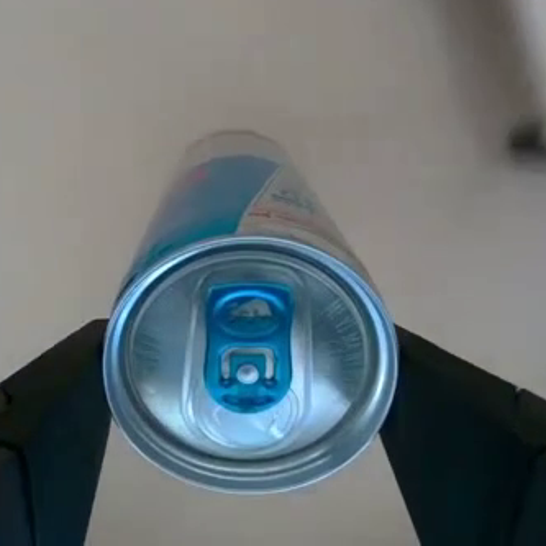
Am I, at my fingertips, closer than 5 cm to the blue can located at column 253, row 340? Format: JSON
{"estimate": true}
